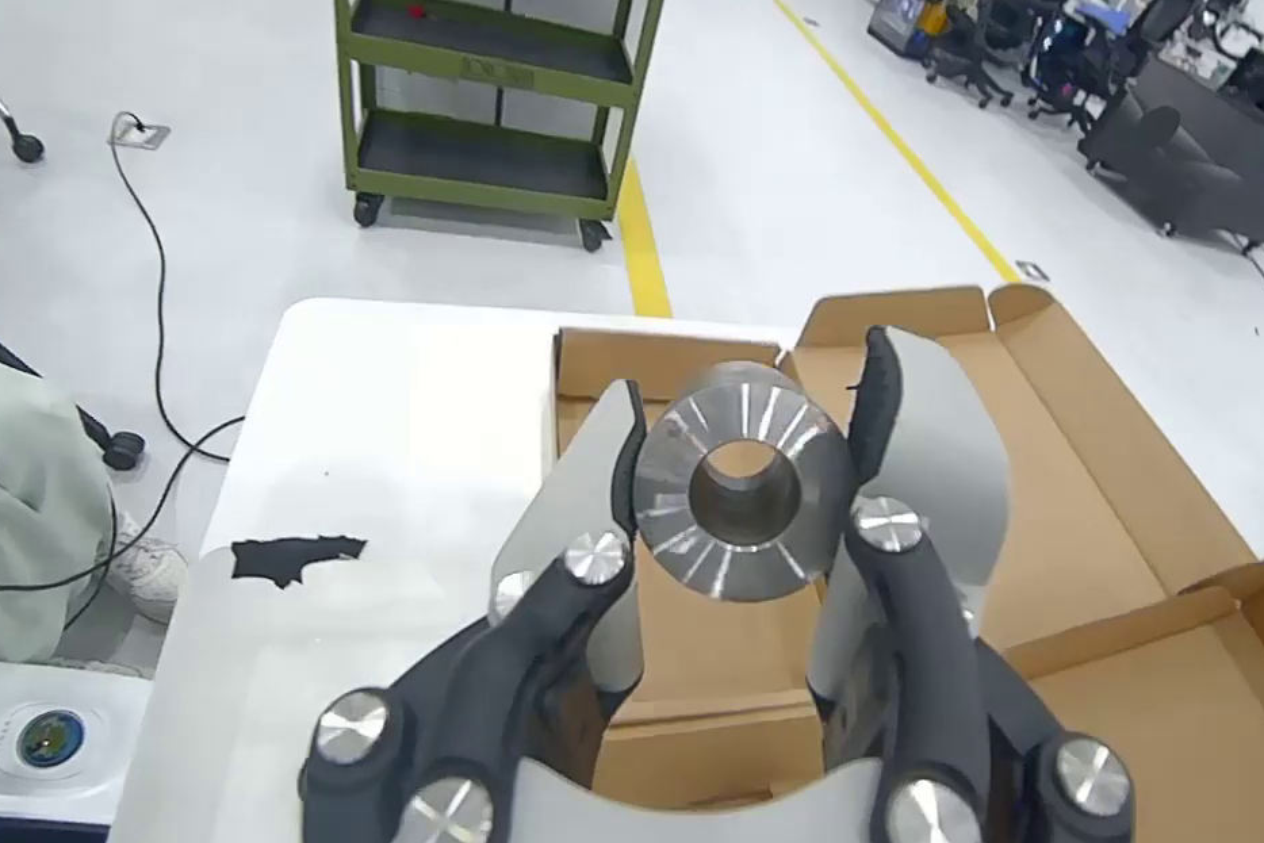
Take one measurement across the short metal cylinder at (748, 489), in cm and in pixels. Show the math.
Real size ~ 3.8 cm
Edge pixels: (667, 571), (825, 413)
Apparent size = sqrt((825 - 667)**2 + (571 - 413)**2) = 223 px
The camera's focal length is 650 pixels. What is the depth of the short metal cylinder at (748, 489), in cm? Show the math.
Depth = focal length * real size / apparent size = 650 * 3.8 / 223 = 11.1 cm
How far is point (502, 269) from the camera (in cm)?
159.3
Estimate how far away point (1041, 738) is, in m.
0.073
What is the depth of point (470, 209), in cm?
172.2
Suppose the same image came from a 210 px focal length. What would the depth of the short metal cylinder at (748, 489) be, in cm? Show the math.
Depth = focal length * real size / apparent size = 210 * 3.8 / 223 = 3.6 cm
